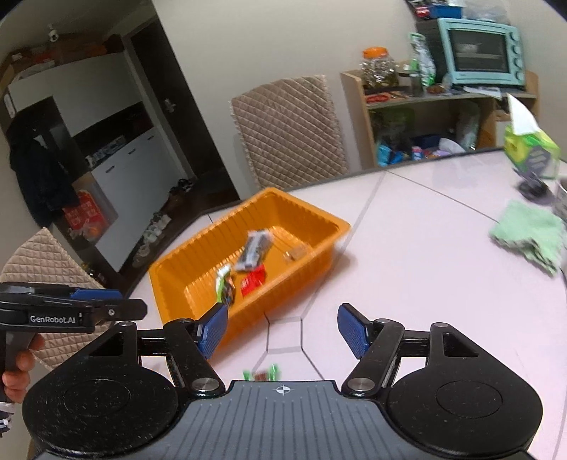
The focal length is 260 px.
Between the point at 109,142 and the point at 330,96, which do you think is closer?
the point at 330,96

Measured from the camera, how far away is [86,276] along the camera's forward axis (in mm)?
800

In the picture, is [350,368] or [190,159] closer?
[350,368]

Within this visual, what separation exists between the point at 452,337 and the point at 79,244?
2.52 m

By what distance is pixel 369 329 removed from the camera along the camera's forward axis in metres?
0.10

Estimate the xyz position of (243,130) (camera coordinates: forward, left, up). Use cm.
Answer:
(106.8, 17.2, 49.5)

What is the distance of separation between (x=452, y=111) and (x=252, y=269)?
4.368 ft

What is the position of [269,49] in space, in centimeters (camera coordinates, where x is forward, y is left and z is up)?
(100.7, 6.3, 93.0)

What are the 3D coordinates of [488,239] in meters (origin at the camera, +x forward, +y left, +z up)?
(0.313, -0.313, 0.008)

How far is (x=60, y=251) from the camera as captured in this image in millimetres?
723

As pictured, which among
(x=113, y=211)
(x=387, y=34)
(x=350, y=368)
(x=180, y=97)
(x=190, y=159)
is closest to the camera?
(x=350, y=368)

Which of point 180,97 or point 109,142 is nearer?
point 109,142

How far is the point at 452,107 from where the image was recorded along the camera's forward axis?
1.02m

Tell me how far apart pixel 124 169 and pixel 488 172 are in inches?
104.20

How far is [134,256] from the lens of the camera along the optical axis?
212.4 centimetres

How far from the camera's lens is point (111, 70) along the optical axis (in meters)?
1.87

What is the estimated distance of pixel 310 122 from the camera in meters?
1.03

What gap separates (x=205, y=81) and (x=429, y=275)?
1332mm

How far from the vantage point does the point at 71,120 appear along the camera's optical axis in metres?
1.51

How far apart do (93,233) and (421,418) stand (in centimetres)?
244.1

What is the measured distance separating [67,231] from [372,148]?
2470 millimetres

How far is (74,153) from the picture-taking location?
160.8cm

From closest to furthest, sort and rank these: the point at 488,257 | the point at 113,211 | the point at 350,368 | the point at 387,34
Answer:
1. the point at 350,368
2. the point at 488,257
3. the point at 387,34
4. the point at 113,211
